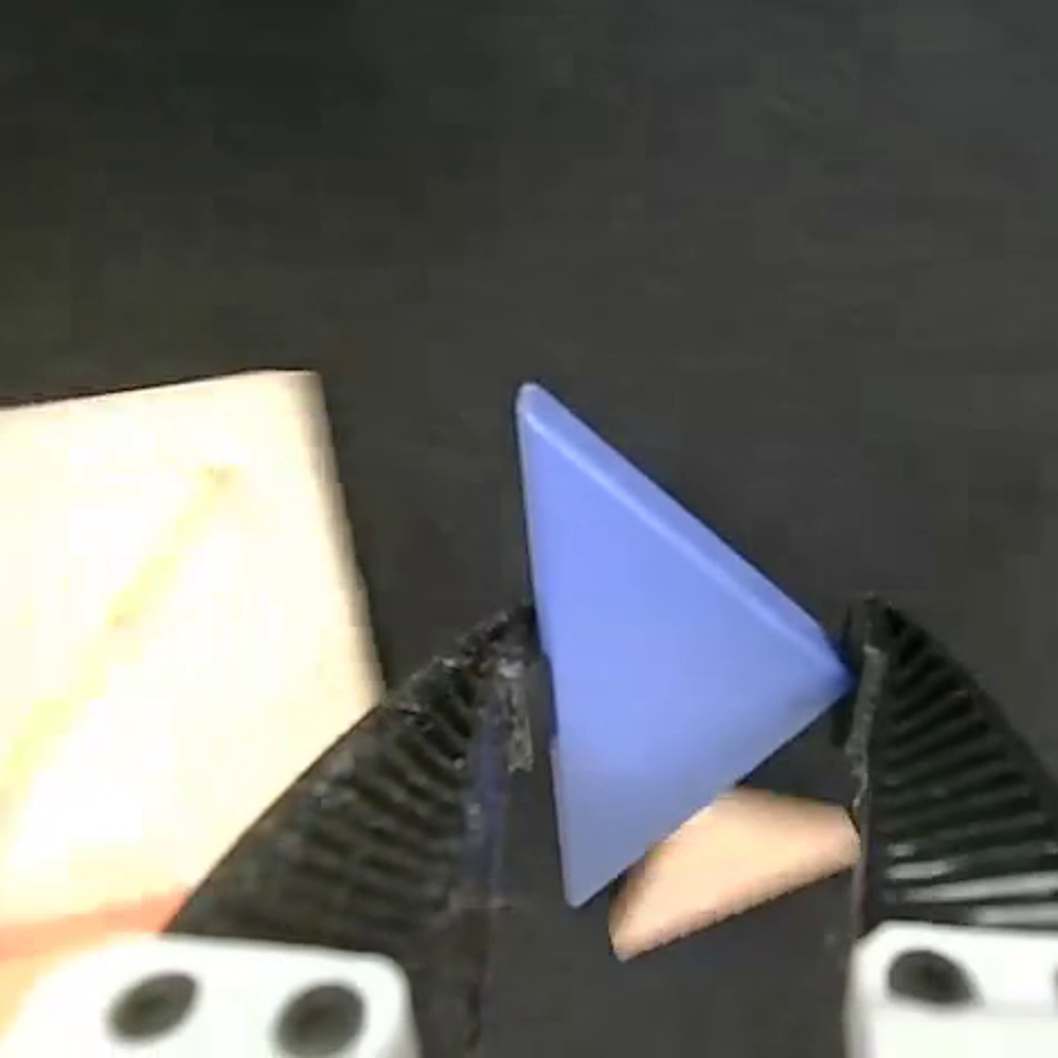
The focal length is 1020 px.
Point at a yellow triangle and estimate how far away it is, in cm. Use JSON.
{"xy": [758, 845], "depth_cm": 17.8}
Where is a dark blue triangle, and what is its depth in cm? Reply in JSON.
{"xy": [627, 643], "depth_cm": 12.3}
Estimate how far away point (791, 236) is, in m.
0.152
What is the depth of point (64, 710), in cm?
15.6
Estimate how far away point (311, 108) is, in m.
0.134
